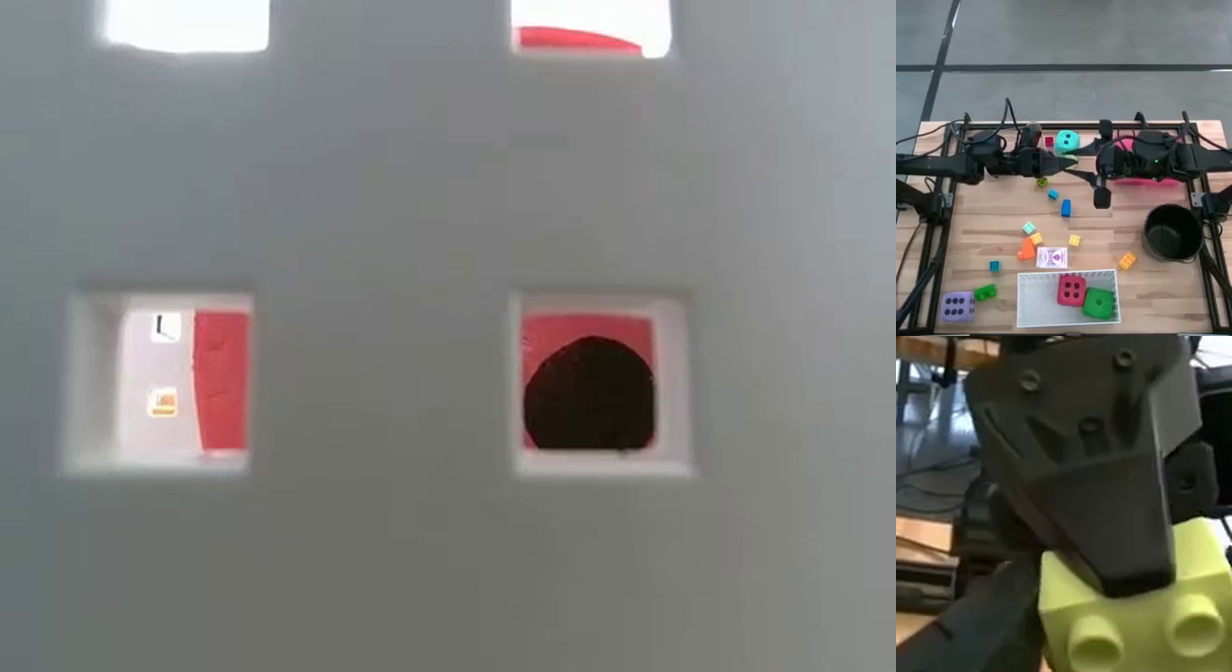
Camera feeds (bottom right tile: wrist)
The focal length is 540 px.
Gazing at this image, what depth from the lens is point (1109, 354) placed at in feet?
0.421

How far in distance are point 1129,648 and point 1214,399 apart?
0.360ft

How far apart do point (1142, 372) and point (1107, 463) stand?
3.5 cm

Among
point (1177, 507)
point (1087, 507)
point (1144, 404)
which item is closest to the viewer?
point (1087, 507)

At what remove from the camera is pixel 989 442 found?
122 mm

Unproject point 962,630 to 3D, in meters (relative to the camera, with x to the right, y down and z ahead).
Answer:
(-0.013, 0.017, 0.072)

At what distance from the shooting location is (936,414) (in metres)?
2.910

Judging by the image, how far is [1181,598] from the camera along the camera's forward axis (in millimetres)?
86

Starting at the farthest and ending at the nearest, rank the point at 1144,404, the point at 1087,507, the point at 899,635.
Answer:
the point at 899,635 > the point at 1144,404 > the point at 1087,507

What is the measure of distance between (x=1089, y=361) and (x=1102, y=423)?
0.016 m

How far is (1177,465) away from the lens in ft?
0.557

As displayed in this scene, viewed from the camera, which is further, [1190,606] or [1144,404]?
[1144,404]

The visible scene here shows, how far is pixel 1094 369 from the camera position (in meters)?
0.129

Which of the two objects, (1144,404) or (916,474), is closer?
(1144,404)

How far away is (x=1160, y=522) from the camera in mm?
91

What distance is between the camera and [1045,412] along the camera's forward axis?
0.131m

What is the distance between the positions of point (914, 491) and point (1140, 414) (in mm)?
2215

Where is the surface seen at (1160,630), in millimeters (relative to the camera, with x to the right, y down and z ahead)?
(16, 21, 87)

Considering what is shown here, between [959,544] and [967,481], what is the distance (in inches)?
72.24

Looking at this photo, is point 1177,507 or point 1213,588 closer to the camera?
point 1213,588

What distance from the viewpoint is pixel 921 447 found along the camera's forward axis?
101.31 inches

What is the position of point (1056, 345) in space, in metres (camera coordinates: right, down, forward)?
(-0.002, -0.038, 0.128)
